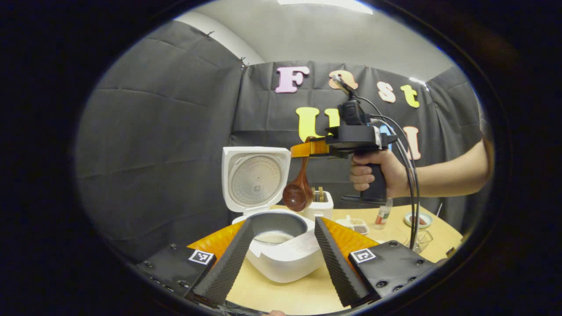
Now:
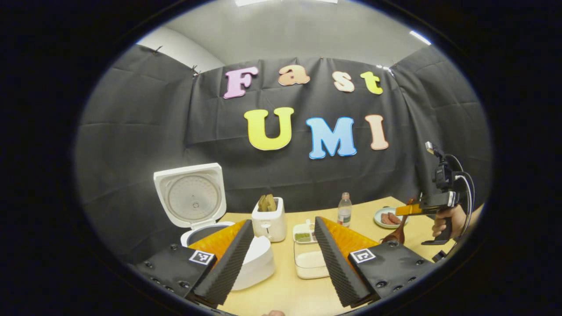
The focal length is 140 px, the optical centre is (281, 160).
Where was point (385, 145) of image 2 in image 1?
[418, 155]
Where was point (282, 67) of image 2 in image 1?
[331, 71]
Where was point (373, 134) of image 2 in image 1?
[409, 145]
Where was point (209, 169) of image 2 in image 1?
[280, 152]
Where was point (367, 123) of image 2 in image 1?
[404, 134]
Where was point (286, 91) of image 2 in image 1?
[335, 94]
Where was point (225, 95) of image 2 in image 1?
[277, 90]
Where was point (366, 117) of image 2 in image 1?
[404, 128]
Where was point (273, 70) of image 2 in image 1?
[323, 72]
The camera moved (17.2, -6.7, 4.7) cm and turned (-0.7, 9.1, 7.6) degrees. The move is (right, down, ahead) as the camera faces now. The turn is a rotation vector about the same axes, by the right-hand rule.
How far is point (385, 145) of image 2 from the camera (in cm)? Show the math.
In image 1: (418, 155)
Lens distortion: too large to triangulate
Depth by eye ≈ 91.0 cm
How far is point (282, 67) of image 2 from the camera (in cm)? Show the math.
In image 1: (331, 71)
Lens distortion: too large to triangulate
Depth by eye ≈ 94.2 cm
